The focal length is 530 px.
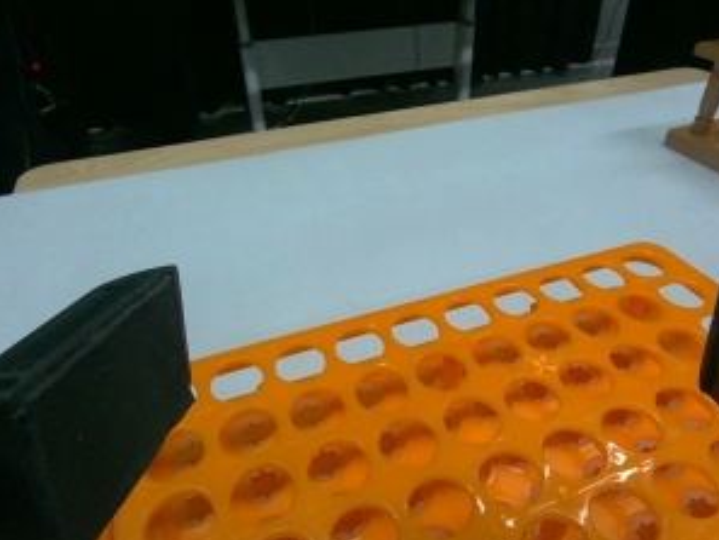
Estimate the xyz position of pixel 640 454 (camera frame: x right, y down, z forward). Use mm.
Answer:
(86, 56, 155)

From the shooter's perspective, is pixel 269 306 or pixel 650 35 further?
pixel 650 35

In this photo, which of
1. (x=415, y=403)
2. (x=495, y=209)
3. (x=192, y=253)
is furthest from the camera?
(x=495, y=209)

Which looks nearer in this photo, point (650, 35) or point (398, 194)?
point (398, 194)

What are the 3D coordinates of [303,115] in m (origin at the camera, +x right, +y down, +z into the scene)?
(-0.219, -0.622, 2.126)

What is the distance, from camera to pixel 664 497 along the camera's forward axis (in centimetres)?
14.4

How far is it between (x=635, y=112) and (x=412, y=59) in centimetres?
148.2

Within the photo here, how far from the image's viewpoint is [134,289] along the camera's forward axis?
0.08 m

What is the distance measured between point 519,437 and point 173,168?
363mm

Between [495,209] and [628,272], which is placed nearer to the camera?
[628,272]

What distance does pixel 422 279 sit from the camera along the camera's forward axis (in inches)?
12.07

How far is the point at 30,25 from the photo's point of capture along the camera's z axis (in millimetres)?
1727

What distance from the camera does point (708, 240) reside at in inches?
12.79

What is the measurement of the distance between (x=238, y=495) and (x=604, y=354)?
133mm

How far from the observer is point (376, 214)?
1.200ft

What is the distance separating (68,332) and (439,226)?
0.982 feet

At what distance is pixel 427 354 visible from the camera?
0.19 metres

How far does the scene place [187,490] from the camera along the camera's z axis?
15.5cm

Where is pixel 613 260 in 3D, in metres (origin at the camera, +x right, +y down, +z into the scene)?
(0.116, -0.004, 0.232)

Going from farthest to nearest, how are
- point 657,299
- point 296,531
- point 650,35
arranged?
point 650,35, point 657,299, point 296,531

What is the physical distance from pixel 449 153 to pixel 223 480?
0.34 meters

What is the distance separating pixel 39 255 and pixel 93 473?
323 mm

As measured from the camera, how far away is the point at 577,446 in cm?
16.2
